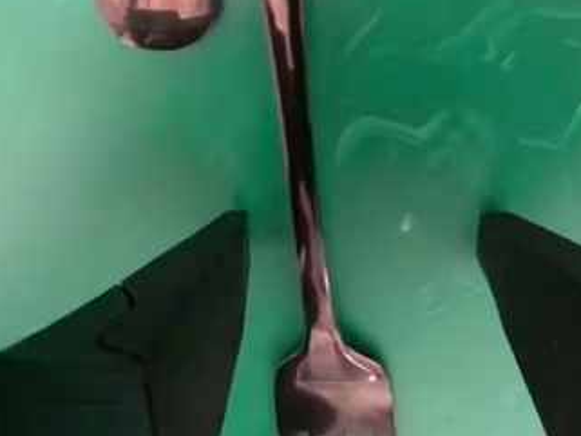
Input: If the end effector should aim straight at the tan-handled fork @ (333, 389), what in-plane move is needed, in inches? Use signs: + is left and up.
Output: [0.3, -1.1]
Input: Depth of the tan-handled fork @ (333, 389) from the viewer, in inches?
Output: 4.3
